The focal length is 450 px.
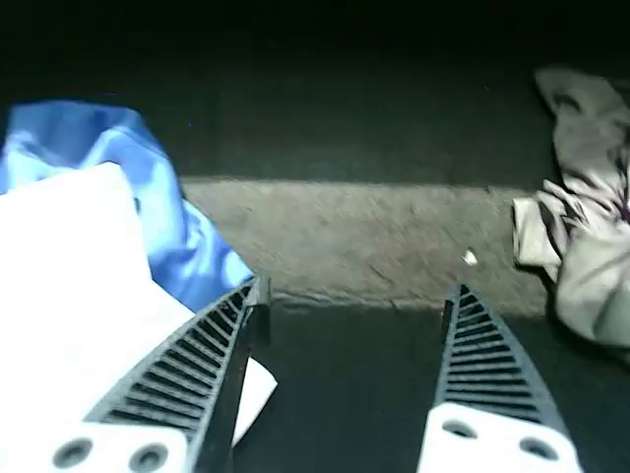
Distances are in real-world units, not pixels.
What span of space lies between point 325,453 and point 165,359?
0.271 m

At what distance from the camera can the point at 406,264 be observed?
1.211 ft

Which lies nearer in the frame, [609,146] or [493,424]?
[493,424]

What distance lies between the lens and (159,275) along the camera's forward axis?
34.4cm

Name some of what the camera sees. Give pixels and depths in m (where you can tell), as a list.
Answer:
- white shirt [78,266]
- blue shirt [147,197]
- beige shirt [592,245]: 0.366 m

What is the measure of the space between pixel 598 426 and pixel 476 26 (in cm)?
36.3

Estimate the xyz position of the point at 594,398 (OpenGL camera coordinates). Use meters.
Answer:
(0.215, -0.125, -0.331)

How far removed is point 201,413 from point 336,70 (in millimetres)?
395

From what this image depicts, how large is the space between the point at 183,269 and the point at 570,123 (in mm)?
358

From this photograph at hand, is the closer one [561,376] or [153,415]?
[153,415]

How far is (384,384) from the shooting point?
1.120ft

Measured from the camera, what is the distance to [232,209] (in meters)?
0.389

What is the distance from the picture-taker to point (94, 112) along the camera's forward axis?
0.396 metres

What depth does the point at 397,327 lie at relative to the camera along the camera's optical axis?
35.4 centimetres

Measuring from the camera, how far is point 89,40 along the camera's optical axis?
45.1cm

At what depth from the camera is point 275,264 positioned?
373 mm

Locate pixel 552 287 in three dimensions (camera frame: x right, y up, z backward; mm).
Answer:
(198, -45, -358)
